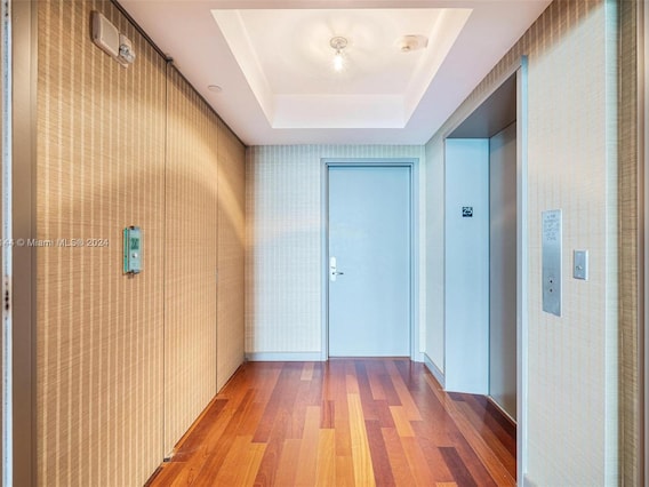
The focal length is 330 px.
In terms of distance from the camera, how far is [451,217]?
2836 mm

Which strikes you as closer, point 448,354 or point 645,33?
point 645,33

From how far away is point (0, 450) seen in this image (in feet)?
3.37

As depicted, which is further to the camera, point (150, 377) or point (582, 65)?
point (150, 377)

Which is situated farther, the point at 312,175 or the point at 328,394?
the point at 312,175

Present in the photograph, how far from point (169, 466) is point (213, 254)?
1.43 meters

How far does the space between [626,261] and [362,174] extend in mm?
2725

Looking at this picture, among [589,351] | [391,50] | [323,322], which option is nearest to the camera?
[589,351]

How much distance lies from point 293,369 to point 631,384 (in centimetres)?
274

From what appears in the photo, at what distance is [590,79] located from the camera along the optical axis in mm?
1236

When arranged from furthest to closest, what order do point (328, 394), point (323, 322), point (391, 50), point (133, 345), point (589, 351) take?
1. point (323, 322)
2. point (328, 394)
3. point (391, 50)
4. point (133, 345)
5. point (589, 351)

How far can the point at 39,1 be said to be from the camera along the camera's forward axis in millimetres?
1109

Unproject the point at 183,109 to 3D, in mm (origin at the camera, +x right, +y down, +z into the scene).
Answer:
(-901, -858, 2117)

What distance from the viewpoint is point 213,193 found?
2670mm

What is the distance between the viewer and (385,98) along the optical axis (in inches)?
116

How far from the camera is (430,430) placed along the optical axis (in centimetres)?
223

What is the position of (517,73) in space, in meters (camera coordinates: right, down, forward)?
(1.00, -0.88, 1.70)

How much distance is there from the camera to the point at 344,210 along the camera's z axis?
12.0ft

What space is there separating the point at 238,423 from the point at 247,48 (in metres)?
2.51

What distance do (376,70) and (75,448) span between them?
2780mm

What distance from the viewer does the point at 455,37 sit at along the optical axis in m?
1.68

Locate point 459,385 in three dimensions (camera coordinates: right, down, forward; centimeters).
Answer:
(116, 122, 282)

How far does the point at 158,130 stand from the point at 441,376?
292 centimetres
